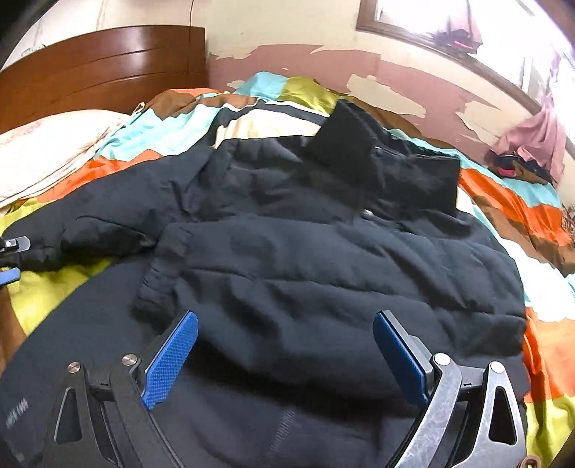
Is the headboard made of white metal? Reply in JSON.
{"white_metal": false, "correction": "The headboard is brown and looks like wood."}

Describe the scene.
A dark padded garment is spread out on a bed with a colourful striped cover, with a pale pillow to the left and a brown headboard behind. The wall has peeling paint, and there is a window at the upper right with pinkish fabric hanging by it. Black gripper fingers with blue pads reach in from the bottom of the view.

Depth to the large black padded jacket located at column 307, row 251, please.
16.9 cm

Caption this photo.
Robot gripper over a dark jacket on a bed

So how far away from us is the spot at pixel column 119, row 323 in this picture?
15.3 cm

